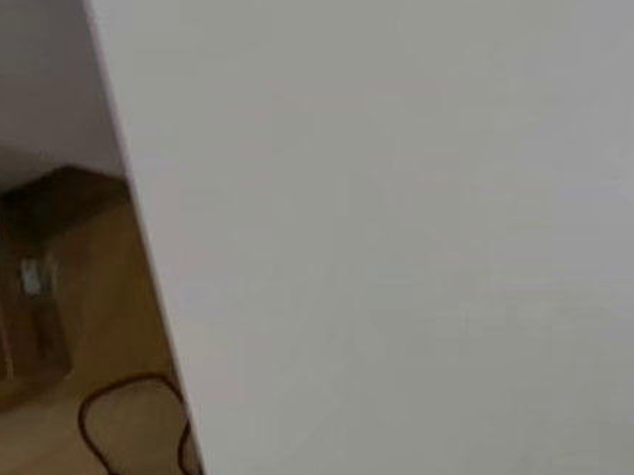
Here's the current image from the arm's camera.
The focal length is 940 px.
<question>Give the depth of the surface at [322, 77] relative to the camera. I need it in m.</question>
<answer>0.578 m</answer>
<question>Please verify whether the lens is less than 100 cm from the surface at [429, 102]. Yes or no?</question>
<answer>Yes</answer>
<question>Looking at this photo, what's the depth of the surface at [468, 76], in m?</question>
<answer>0.539 m</answer>
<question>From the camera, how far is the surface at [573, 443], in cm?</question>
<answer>49.1 cm</answer>
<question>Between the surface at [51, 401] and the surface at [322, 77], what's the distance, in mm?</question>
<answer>1137 mm</answer>
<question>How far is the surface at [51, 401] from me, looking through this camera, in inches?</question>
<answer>61.2 in</answer>
